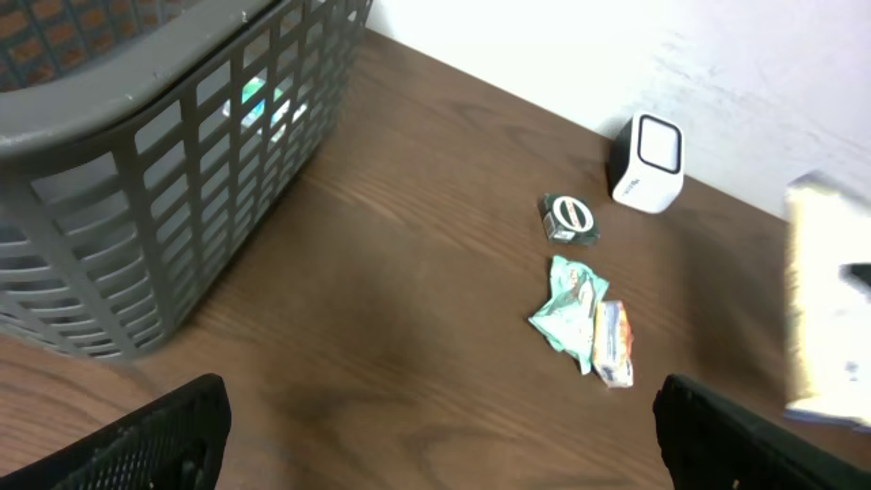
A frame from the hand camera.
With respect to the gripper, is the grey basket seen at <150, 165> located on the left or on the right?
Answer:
Left!
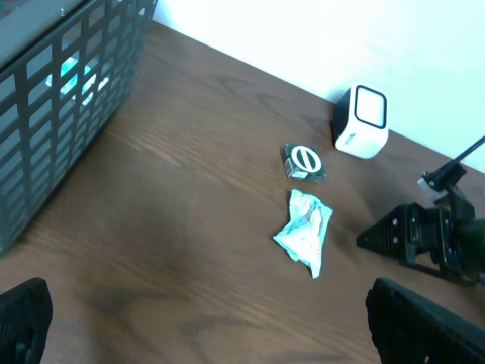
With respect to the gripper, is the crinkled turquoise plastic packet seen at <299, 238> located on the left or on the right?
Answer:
Right!
